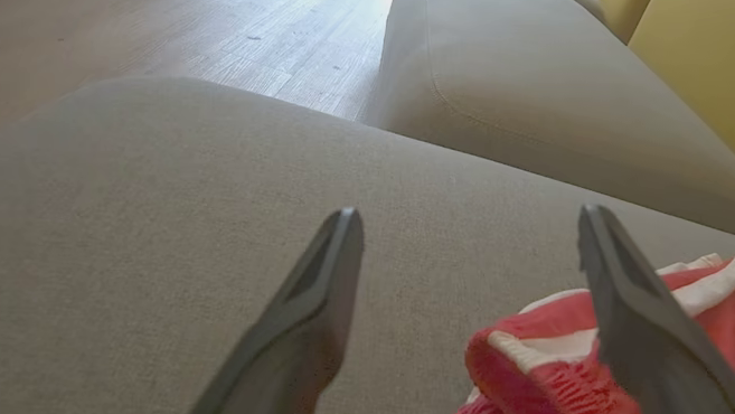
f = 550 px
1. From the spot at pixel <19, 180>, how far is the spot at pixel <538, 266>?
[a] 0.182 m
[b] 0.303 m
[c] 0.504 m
b
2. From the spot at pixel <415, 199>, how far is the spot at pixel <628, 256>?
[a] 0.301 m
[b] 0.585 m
a
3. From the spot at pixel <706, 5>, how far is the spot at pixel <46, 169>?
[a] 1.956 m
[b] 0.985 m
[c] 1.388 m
c
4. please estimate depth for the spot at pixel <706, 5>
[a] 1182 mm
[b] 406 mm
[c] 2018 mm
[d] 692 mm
a
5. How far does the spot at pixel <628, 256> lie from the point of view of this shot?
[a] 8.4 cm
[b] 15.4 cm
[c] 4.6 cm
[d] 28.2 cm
a
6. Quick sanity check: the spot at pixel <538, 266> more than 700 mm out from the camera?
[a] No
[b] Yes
a
